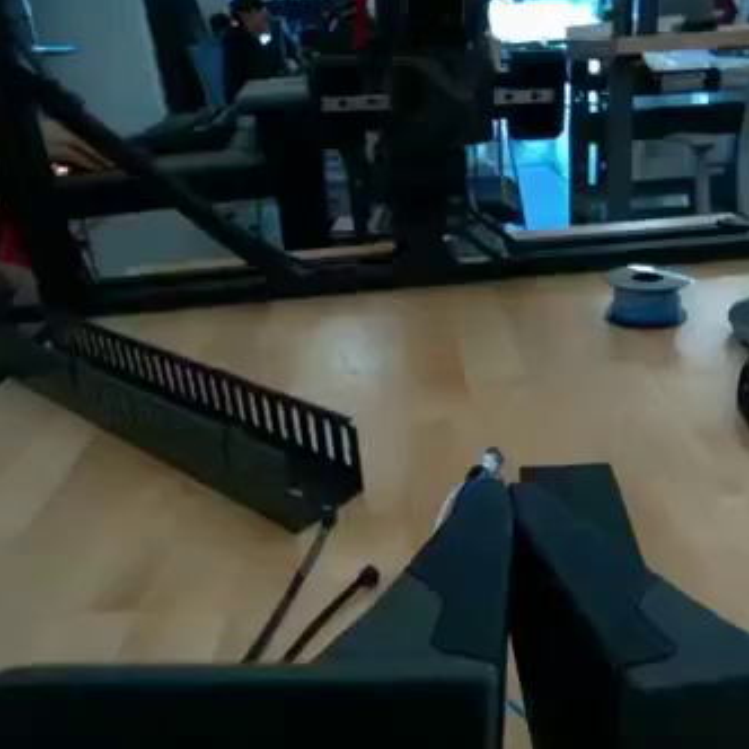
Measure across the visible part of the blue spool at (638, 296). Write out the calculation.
Physical span ≈ 5.4 cm
Endpoints: (613, 295), (681, 299)
Apparent span = √((681 - 613)² + (299 - 295)²) = 68 px
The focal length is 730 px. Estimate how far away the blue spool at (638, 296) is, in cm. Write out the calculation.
Depth = focal length · physical span / apparent span = 730 · 5.4 / 68 = 58.0 cm
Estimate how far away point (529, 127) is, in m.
0.582
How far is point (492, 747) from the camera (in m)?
0.040
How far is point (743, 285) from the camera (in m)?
0.678
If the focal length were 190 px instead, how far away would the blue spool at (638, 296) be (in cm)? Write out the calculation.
Depth = focal length · physical span / apparent span = 190 · 5.4 / 68 = 15.1 cm
